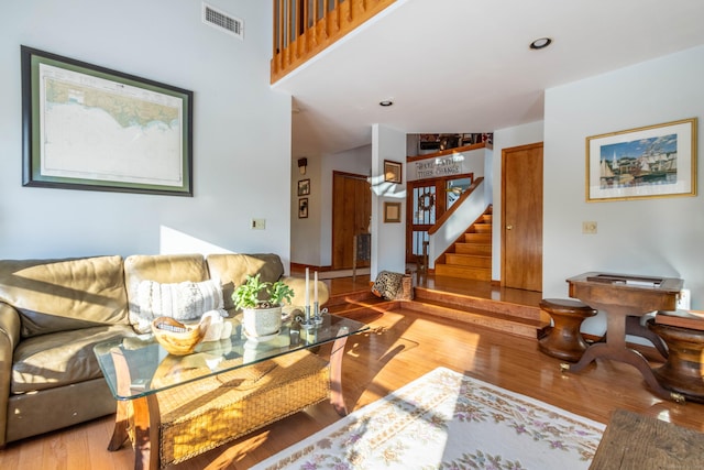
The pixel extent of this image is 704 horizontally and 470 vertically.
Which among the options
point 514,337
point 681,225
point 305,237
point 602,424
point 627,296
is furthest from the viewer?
point 305,237

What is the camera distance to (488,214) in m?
6.52

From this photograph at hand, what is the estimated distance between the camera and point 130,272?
238cm

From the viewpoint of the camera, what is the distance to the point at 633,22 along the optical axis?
2.34 metres

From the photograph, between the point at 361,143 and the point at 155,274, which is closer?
the point at 155,274

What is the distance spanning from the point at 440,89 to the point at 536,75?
89cm

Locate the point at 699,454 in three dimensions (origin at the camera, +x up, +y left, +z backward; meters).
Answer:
(-0.58, -0.91, -0.87)

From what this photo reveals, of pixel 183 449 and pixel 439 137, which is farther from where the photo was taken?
pixel 439 137

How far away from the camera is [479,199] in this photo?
6520 mm

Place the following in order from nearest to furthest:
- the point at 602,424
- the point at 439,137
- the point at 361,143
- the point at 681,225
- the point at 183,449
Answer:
the point at 183,449 → the point at 602,424 → the point at 681,225 → the point at 361,143 → the point at 439,137

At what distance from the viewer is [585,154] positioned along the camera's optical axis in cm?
325

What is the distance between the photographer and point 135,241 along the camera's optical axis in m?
2.71

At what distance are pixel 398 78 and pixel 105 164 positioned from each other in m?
2.67

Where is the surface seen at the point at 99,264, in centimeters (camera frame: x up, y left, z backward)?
(-21, 176, -230)

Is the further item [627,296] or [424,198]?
[424,198]

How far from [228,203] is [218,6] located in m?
1.88

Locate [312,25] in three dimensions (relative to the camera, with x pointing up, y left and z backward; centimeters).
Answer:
(191, 36, -302)

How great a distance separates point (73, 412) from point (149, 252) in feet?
4.32

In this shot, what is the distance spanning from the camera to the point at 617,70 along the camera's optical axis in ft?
10.0

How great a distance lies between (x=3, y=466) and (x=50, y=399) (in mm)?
286

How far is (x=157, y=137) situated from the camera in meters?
2.80

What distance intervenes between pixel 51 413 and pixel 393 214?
4233mm

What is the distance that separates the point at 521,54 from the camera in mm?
2777
